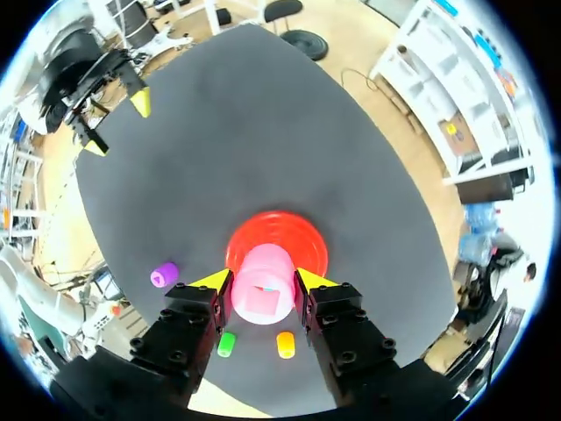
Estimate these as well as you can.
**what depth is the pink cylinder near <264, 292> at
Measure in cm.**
8.0

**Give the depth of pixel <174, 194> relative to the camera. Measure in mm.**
311

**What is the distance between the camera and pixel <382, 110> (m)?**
1.092

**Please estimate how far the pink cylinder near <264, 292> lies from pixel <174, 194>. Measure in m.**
0.295

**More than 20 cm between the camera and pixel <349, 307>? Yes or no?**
no

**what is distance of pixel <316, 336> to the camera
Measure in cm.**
6.4

